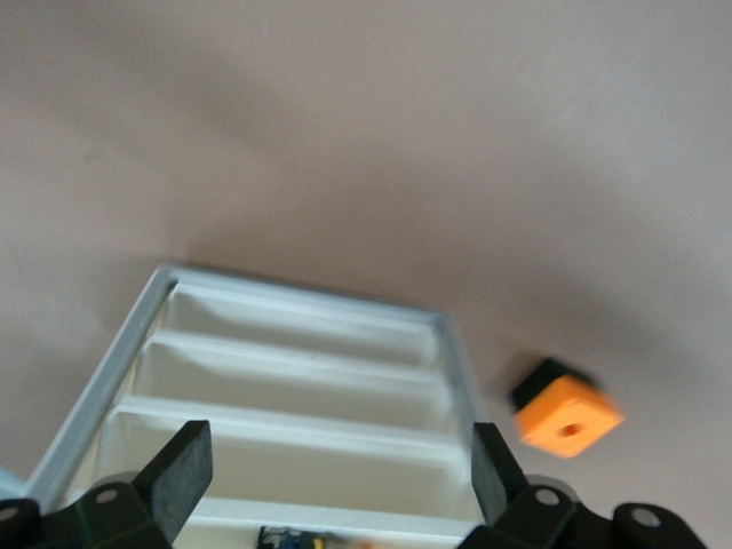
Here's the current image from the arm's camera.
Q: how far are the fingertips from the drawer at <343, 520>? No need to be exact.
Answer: approximately 0.13 meters
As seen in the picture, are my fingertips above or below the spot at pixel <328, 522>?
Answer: above
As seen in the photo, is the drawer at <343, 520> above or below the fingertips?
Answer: below
